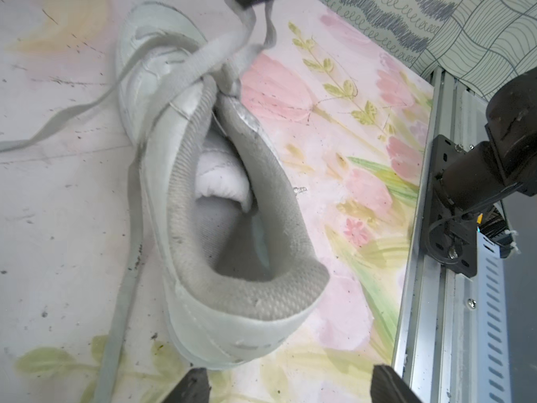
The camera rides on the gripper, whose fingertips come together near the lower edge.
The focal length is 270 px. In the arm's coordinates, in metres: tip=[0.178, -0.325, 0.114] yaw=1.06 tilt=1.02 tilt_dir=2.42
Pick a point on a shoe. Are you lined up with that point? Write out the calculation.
Shoe: at (220, 160)
Where the gripper would land, going straight down: (242, 387)
Offset right in the picture ~ -0.035 m
Offset up in the picture ~ 0.102 m
Picture right, in the arm's axes = (cos(yaw), sin(yaw)) = (cos(1.06), sin(1.06)) = (0.489, 0.872)
Picture up, in the arm's axes = (-sin(yaw), cos(yaw)) = (-0.872, 0.489)
Move = offset right * picture right + offset up * picture up = -0.035 * (0.489, 0.872) + 0.102 * (-0.872, 0.489) = (-0.106, 0.019) m
Target = tip + move = (0.178, -0.325) + (-0.106, 0.019) = (0.072, -0.306) m
Distance to move = sqrt((-0.106)**2 + 0.019**2) = 0.108 m
Lined up (within 0.02 m)? 0.108 >= 0.02, so no
